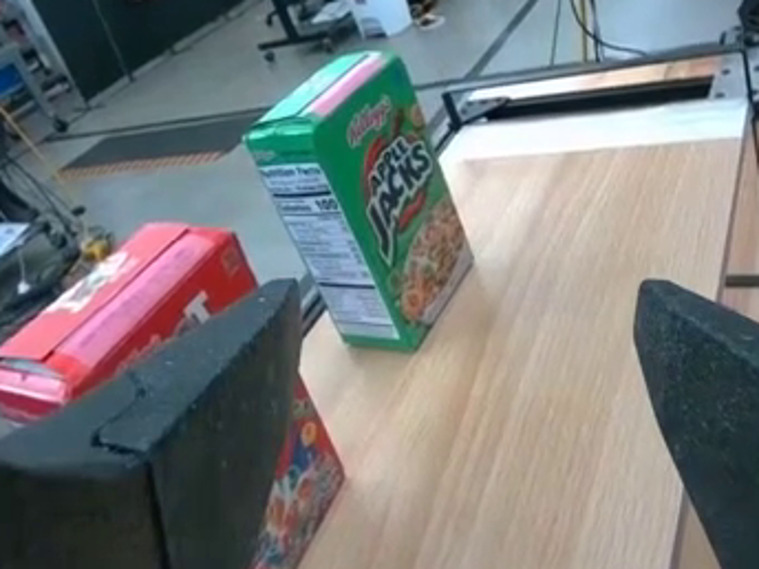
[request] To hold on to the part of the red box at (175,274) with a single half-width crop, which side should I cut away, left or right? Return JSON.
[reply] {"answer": "right"}
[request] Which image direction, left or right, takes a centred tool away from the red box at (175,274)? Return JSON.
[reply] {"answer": "right"}
